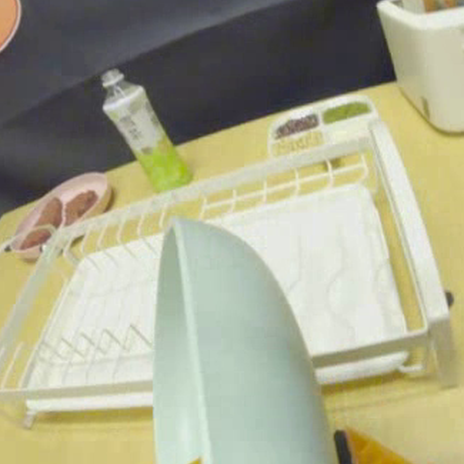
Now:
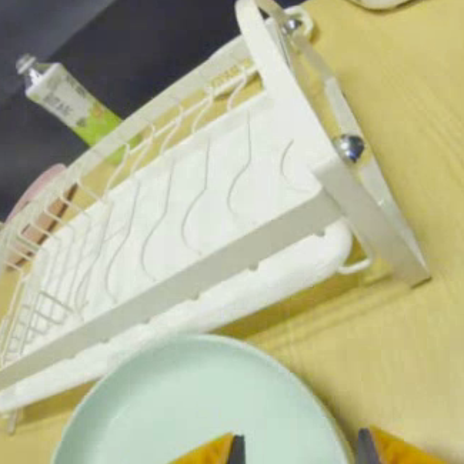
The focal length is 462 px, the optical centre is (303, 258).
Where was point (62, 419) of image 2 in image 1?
[88, 428]
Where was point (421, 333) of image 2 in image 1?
[443, 422]
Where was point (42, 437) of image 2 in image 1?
[64, 440]
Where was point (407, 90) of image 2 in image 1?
[456, 221]
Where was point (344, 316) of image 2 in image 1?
[388, 400]
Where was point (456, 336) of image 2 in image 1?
out of view
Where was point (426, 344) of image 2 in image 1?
[445, 430]
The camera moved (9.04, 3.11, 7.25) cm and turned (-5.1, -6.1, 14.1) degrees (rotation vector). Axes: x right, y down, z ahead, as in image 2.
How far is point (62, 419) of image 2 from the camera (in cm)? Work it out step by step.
In image 1: (88, 428)
Lens distortion: too large to triangulate
Estimated depth ≈ 30.4 cm
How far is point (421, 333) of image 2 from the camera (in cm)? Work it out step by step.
In image 1: (443, 422)
Lens distortion: too large to triangulate
Estimated depth ≈ 19.2 cm
